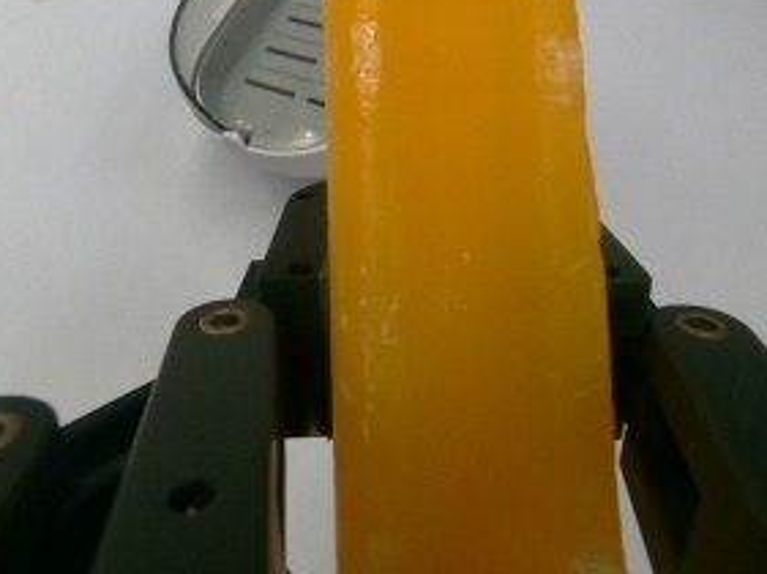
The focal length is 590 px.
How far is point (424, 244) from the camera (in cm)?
7.3
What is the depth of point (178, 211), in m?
0.247
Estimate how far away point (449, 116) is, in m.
0.076
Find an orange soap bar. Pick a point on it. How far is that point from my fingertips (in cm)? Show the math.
Where the fingertips would meet: pixel (416, 220), depth ≈ 10.8 cm
Orange soap bar: pixel (468, 307), depth ≈ 7.2 cm
Ahead = object depth - fingertip depth = 7.2 - 10.8 = -3.6 cm
Right of the fingertips ≈ 0.5 cm
Down from the fingertips ≈ 1.2 cm
Straight-line distance = √(ahead² + right² + down²) = √((-3.6)² + 0.5² + 1.2²) = 3.8 cm
